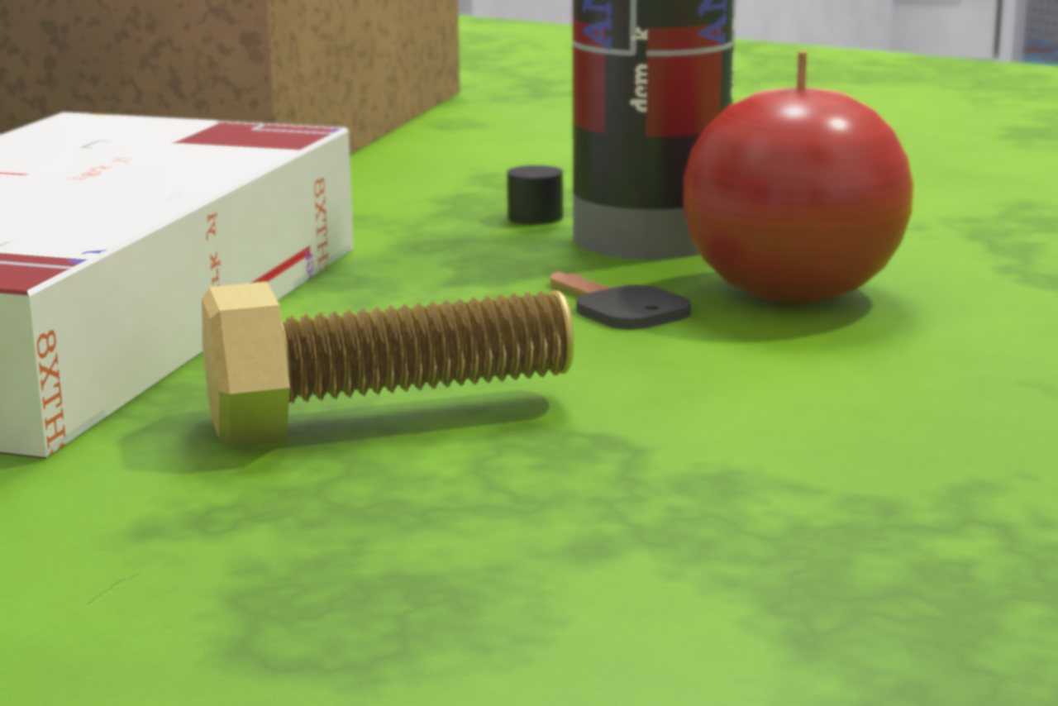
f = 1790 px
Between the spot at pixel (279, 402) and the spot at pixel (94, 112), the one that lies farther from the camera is the spot at pixel (94, 112).
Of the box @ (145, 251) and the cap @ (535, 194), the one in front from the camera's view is the box.
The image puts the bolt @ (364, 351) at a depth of 39.1 centimeters.
